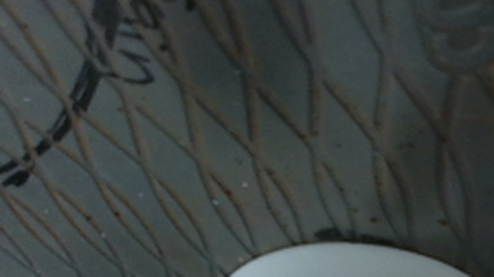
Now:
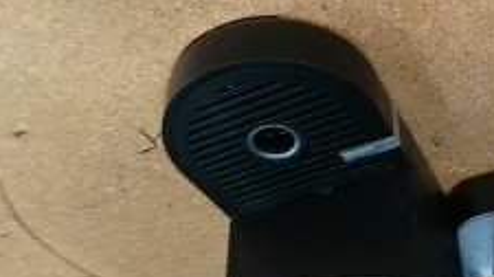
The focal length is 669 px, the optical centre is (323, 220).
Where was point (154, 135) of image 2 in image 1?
hidden
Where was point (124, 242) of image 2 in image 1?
out of view
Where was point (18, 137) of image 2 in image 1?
out of view
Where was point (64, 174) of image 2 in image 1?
out of view
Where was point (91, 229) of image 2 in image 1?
out of view
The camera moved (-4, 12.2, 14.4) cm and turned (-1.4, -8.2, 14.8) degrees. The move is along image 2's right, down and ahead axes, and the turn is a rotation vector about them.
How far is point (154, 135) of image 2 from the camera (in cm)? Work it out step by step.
Match in image 1: hidden, so can't triangulate
Estimated depth ~ 39.7 cm
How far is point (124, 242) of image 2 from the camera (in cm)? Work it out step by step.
Match in image 1: out of view, so can't triangulate
Estimated depth ~ 49.4 cm
